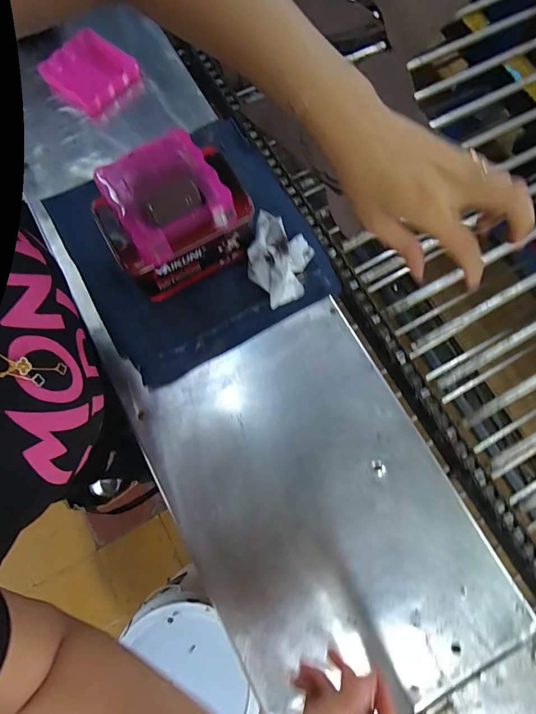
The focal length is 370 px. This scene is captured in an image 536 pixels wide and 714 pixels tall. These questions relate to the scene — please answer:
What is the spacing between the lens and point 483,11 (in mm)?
655

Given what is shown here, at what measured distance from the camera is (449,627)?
0.40 meters

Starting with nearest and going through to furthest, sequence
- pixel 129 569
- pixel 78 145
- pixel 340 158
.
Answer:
1. pixel 340 158
2. pixel 78 145
3. pixel 129 569

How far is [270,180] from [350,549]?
1.621ft

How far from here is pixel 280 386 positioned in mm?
459

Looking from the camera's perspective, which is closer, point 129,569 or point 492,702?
point 492,702

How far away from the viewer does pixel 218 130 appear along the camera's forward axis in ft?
1.71

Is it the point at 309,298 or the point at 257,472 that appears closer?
the point at 257,472

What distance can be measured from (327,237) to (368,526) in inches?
15.14

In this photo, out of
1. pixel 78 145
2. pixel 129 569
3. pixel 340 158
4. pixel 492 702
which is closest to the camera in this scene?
pixel 340 158

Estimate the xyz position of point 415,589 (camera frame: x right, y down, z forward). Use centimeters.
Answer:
(16.3, 25.7, 40.4)

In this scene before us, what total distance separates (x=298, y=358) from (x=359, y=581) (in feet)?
0.85

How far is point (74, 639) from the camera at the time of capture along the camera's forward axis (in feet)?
1.09

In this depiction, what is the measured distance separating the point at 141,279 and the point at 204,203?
0.13 metres

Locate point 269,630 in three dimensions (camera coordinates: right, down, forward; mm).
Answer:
(2, 293, 392)

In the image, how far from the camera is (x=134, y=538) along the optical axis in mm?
1129

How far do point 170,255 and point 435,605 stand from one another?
475mm

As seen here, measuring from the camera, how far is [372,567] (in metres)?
0.41

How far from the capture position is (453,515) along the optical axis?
1.395ft

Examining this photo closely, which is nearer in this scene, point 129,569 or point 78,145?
point 78,145

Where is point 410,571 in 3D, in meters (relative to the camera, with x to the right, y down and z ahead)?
(0.159, 0.240, 0.408)

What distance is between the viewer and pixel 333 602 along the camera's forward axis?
1.307ft

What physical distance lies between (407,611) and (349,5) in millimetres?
918
